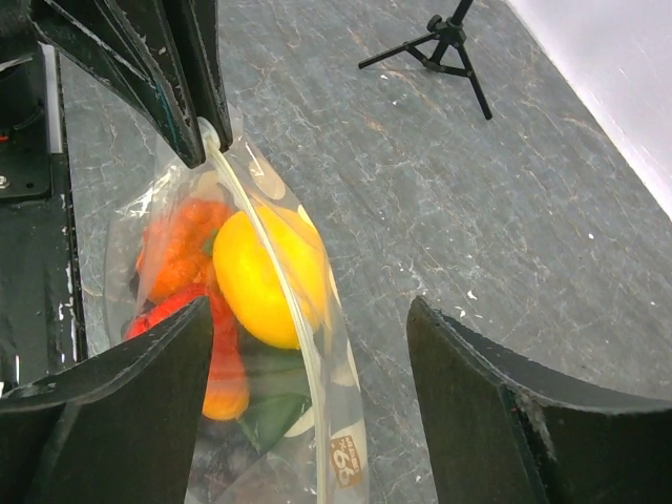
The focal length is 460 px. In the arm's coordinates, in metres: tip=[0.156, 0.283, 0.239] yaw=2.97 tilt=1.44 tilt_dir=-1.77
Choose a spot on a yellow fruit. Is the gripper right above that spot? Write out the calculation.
Yellow fruit: at (244, 268)
Going straight down, the gripper lands at: (239, 429)
Gap right in the image: about -0.018 m
Gap up in the image: about 0.053 m
Image right, in the arm's axes = (cos(yaw), sin(yaw)) = (cos(2.97), sin(2.97)) = (-0.985, 0.171)
Image up, in the arm's axes = (-sin(yaw), cos(yaw)) = (-0.171, -0.985)
Move = gap right * image right + gap up * image up = -0.018 * (-0.985, 0.171) + 0.053 * (-0.171, -0.985) = (0.009, -0.055) m
New position = tip + move = (0.156, 0.283) + (0.009, -0.055) = (0.165, 0.228) m
Length of the move = sqrt(0.009^2 + (-0.055)^2) = 0.056 m
Lined up (within 0.02 m)? 0.056 >= 0.02, so no
